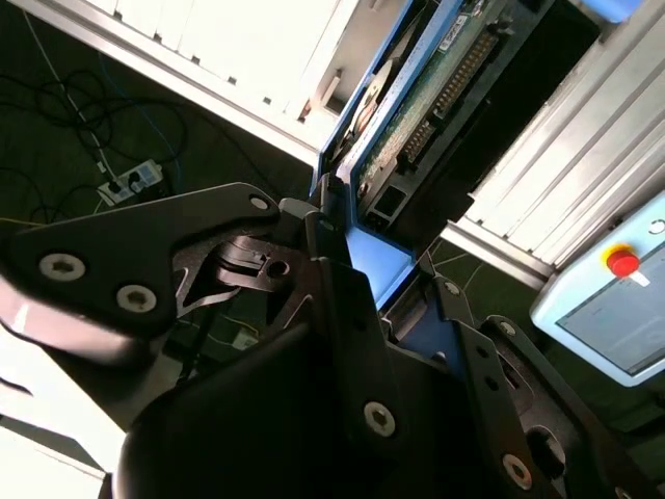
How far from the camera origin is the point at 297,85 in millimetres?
415

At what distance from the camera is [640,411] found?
181.6cm

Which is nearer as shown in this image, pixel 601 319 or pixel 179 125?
pixel 601 319

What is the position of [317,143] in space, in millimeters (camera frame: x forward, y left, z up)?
(445, 15, 112)

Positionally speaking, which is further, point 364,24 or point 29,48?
point 29,48

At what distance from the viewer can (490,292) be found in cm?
157.2

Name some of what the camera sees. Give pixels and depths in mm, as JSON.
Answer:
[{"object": "disk", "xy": [431, 94], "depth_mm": 120}]

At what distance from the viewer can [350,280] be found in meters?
0.094

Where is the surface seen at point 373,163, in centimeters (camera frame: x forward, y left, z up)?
(14.6, -1.5, 3.0)

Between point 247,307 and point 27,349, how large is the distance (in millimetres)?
1558

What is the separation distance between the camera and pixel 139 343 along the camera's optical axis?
0.065 metres

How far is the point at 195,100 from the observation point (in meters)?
0.424

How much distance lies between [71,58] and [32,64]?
12.0 cm

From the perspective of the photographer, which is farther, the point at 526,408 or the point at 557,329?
the point at 557,329

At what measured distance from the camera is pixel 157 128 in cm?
128.0

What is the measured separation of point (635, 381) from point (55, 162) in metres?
1.604

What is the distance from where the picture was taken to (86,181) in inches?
53.78

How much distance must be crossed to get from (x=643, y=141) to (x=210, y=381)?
1.714 ft
